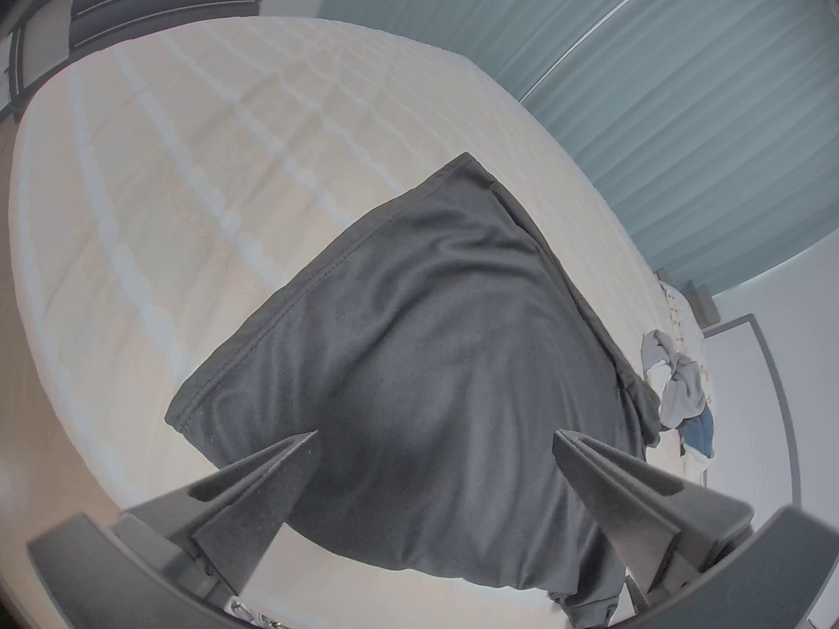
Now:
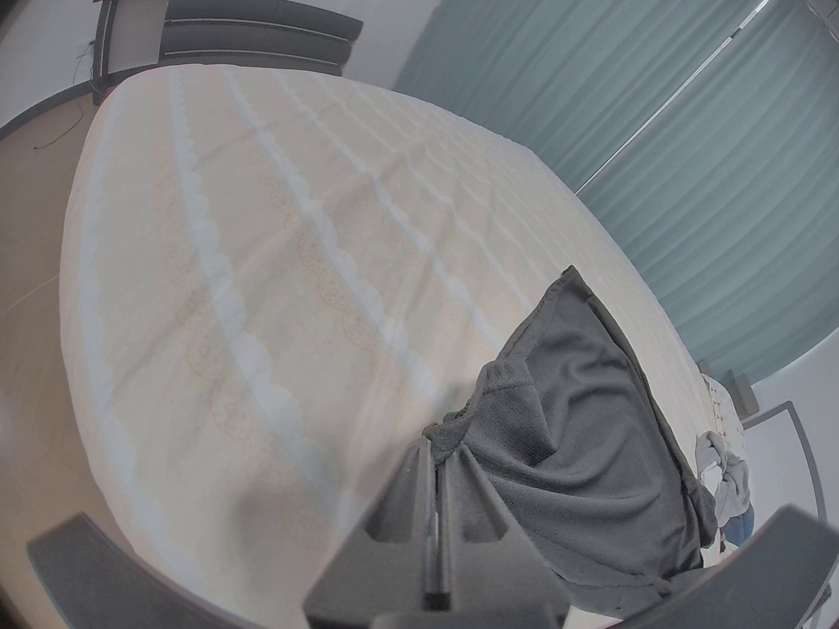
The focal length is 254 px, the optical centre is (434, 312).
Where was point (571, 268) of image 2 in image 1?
[465, 154]
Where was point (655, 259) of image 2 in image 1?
[604, 170]
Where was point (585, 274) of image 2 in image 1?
[491, 163]
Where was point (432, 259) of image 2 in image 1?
[283, 157]
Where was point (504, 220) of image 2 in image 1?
[388, 117]
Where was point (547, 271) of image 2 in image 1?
[437, 160]
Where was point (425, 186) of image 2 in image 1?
[293, 97]
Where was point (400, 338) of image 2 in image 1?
[236, 224]
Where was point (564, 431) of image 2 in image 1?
[420, 300]
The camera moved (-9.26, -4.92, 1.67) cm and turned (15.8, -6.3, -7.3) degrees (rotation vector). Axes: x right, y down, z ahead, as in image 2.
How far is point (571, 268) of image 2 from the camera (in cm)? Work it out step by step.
In image 1: (465, 154)
Lens distortion: too large to triangulate
Depth by eye ≈ 32.8 cm
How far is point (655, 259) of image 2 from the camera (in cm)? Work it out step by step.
In image 1: (604, 170)
Lens distortion: too large to triangulate
Depth by eye ≈ 112.5 cm
